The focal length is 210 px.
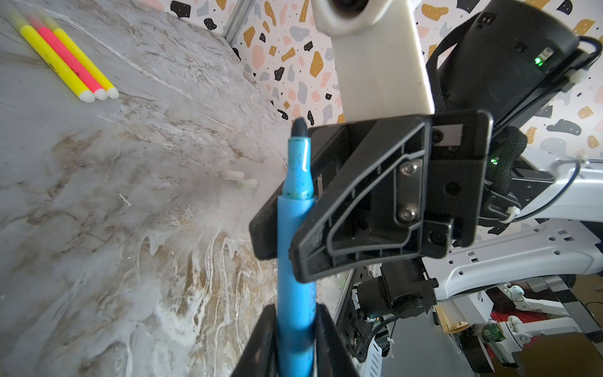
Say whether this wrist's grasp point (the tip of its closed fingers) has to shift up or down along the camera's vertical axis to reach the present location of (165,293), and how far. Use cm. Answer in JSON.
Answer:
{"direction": "down", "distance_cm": 4.3}

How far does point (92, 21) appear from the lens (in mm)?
339

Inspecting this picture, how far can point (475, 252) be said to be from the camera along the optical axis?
1.077ft

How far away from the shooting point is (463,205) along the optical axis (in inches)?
4.10

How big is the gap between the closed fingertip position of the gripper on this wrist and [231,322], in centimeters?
19.7

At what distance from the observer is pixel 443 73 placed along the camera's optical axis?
152mm

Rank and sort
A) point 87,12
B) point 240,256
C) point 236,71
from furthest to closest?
point 236,71, point 87,12, point 240,256

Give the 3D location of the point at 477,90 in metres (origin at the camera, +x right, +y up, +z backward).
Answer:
(0.118, 0.066, -0.140)

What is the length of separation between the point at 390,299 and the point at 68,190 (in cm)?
44.1

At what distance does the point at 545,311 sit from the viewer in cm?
87.7

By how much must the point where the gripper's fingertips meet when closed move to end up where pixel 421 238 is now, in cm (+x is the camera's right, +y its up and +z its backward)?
(6.5, 3.1, -1.7)

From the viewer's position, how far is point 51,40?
10.46 inches

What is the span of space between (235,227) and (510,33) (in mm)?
326

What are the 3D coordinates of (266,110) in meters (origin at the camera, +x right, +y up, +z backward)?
(-0.090, 0.233, -0.602)

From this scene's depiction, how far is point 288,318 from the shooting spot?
3.09 inches

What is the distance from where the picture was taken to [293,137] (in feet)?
0.251

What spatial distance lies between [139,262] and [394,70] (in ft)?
0.891

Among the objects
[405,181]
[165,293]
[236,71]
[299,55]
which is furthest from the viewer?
[299,55]

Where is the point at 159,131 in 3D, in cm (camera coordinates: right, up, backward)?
(-21.0, 9.4, -31.9)

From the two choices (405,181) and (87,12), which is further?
(87,12)

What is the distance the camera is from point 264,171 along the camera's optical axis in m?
0.450

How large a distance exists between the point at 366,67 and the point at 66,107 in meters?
0.338

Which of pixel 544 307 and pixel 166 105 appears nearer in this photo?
pixel 166 105

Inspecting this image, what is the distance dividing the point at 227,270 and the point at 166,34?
49.8cm

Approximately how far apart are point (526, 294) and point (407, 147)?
1317mm

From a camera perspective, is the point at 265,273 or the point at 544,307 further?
the point at 544,307

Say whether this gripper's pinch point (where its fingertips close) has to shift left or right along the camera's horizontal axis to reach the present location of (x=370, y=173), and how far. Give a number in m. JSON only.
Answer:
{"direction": "right", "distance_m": 0.032}
